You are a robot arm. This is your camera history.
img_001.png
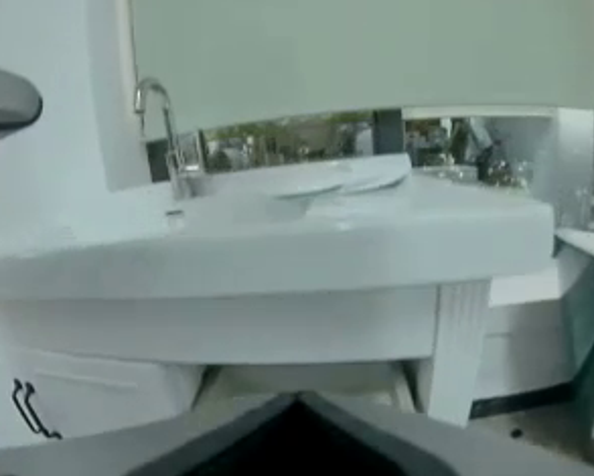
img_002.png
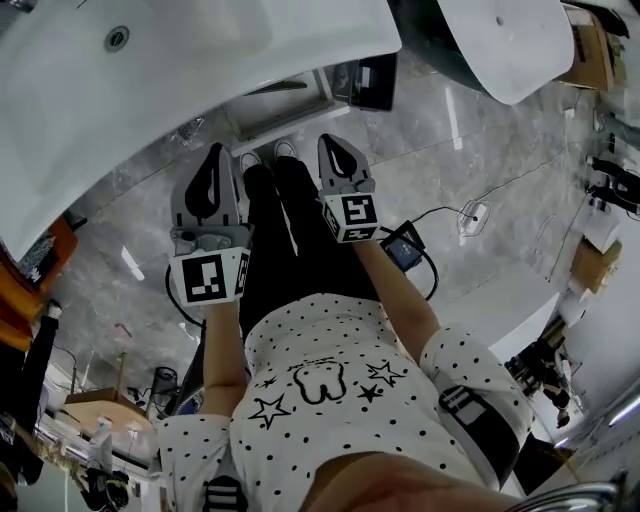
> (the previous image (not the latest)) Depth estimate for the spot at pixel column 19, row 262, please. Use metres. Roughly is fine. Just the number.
0.25
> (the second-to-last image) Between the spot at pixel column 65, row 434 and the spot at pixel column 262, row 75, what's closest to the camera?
spot at pixel column 65, row 434
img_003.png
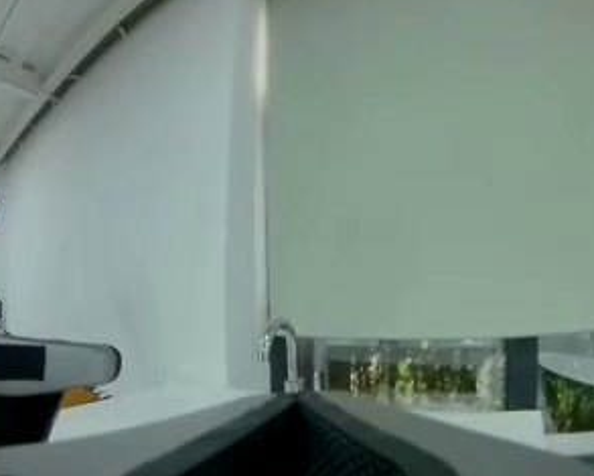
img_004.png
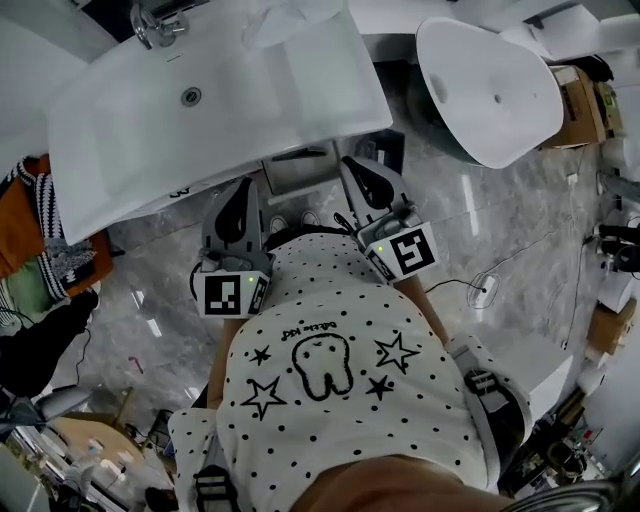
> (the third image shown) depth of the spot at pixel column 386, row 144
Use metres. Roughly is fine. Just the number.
0.86
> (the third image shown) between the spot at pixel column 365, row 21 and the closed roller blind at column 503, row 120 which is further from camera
spot at pixel column 365, row 21
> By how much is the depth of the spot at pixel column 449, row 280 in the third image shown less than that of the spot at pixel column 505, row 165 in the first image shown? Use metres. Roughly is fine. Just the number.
0.44
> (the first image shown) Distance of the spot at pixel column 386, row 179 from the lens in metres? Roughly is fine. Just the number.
0.55
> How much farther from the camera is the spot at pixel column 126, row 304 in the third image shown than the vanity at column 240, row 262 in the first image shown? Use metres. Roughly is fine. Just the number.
0.86
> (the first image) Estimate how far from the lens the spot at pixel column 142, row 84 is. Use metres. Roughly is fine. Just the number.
0.51
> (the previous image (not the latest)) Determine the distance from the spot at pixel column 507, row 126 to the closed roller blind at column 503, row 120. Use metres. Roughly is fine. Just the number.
0.02
